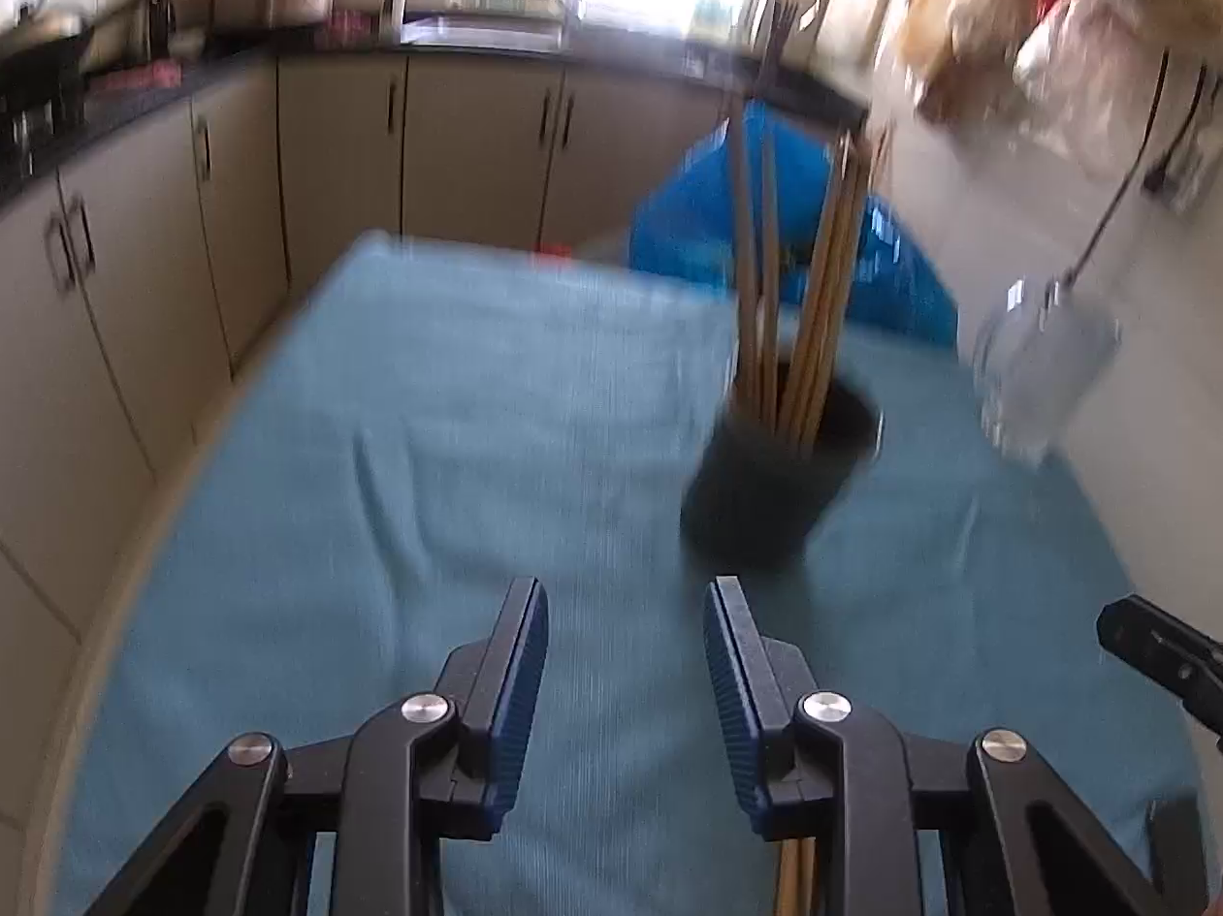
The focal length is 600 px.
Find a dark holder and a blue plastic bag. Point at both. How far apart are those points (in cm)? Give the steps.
Dark holder: at (759, 494), depth ≈ 27.2 cm
Blue plastic bag: at (684, 223), depth ≈ 69.3 cm
Difference across the image ≈ 29.1 cm
Depth difference = 69.3 - 27.2 = 42.1 cm
Distance = √(difference across the image² + depth difference²) = √(29.1² + 42.1²) = 51.2 cm
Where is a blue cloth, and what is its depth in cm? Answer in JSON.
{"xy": [458, 425], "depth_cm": 35.2}
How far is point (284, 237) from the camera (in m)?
1.39
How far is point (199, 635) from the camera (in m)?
0.22
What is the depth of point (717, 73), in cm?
127.7
